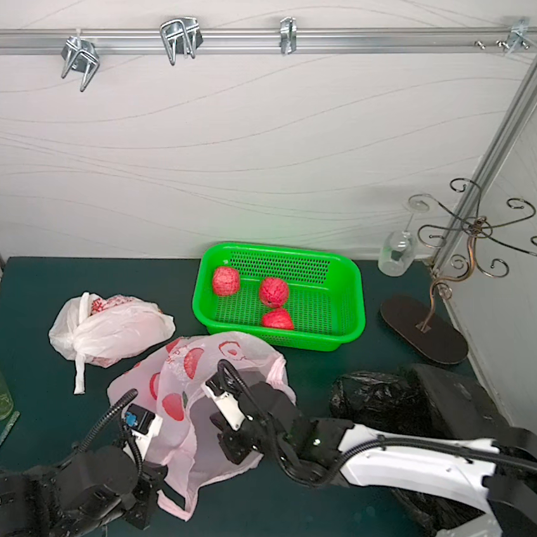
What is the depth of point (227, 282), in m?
1.12
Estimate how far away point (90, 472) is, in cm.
48.2
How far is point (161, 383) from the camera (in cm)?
84.1
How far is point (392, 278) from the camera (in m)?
1.01
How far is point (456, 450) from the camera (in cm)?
50.2
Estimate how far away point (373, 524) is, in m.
0.84
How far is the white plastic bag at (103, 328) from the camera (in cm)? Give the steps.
Edges: (61, 355), (145, 302)
True size ≈ 20.6 cm
Apparent size = √((145 − 61)² + (355 − 302)²) = 99 px
Focal length ≈ 460 px
Distance from the camera = focal length × true size ÷ apparent size = 460 × 20.6 ÷ 99 = 95.7 cm
